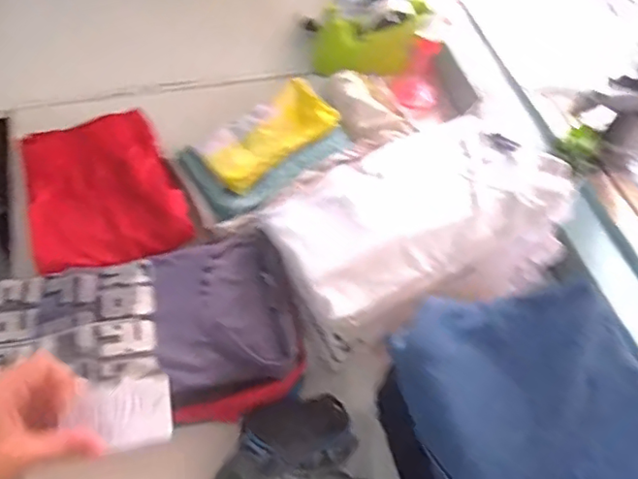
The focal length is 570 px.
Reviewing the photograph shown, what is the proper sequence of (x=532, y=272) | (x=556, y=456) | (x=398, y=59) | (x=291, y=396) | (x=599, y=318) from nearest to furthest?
(x=556, y=456), (x=599, y=318), (x=291, y=396), (x=532, y=272), (x=398, y=59)

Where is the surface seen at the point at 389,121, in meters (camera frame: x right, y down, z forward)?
(0.099, -0.165, 0.803)

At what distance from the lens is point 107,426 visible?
0.390 m

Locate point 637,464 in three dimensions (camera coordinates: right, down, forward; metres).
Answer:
(0.277, 0.196, 0.498)

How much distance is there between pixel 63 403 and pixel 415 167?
1.546ft

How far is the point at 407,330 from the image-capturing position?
575 mm

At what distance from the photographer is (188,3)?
1.128 m

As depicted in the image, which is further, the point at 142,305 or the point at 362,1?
the point at 362,1

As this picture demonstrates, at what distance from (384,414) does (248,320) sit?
19.1 cm

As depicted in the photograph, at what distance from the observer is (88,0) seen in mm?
1044

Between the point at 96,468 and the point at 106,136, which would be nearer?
the point at 96,468

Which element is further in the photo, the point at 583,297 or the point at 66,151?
the point at 66,151

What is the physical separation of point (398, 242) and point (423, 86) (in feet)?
1.419

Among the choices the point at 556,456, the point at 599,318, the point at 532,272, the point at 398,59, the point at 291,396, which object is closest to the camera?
the point at 556,456

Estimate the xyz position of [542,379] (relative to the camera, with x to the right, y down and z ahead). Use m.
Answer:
(0.212, 0.133, 0.543)

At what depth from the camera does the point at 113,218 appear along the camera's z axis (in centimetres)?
73.8

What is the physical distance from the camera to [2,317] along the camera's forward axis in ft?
2.027

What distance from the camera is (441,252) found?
627 mm

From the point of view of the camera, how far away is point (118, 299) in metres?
0.626

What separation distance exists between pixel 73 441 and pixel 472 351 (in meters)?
0.355

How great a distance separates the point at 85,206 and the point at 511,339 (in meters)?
0.546

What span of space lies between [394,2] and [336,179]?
401 mm

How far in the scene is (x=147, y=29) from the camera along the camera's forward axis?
43.53 inches
